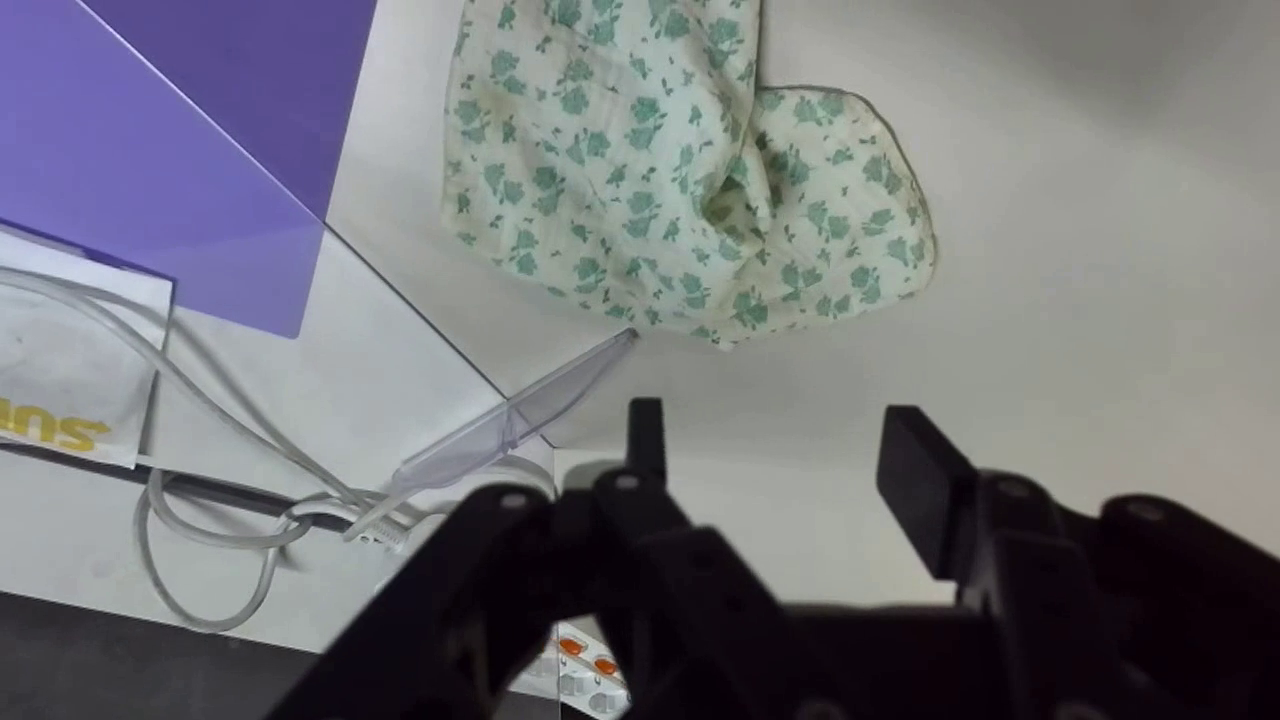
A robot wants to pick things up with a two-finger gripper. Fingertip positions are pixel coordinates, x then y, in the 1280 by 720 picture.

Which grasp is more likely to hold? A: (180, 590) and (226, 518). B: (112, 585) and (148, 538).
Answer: A

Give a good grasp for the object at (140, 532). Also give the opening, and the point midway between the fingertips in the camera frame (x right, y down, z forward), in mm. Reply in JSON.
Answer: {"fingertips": [[182, 589], [225, 520]], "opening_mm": 82, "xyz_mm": [-307, 134, 510]}

